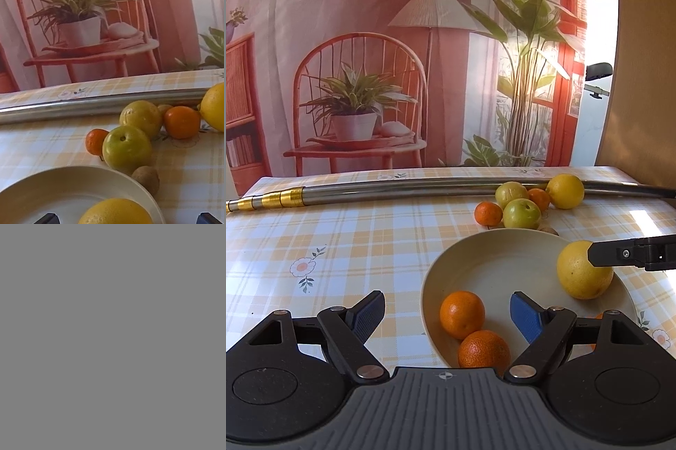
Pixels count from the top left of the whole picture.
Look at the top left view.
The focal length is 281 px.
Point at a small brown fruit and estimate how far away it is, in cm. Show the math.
Location: (146, 178)
Endpoints: (137, 168), (159, 187)
Apparent size = sqrt((159 - 137)**2 + (187 - 168)**2) = 29 px
Real size ~ 2.5 cm
Depth = focal length * real size / apparent size = 281 * 2.5 / 29 = 24.2 cm
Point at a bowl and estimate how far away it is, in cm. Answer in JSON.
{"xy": [51, 186], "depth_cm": 27.0}
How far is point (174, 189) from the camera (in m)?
0.253
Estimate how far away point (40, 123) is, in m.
0.420
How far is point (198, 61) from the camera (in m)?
0.720
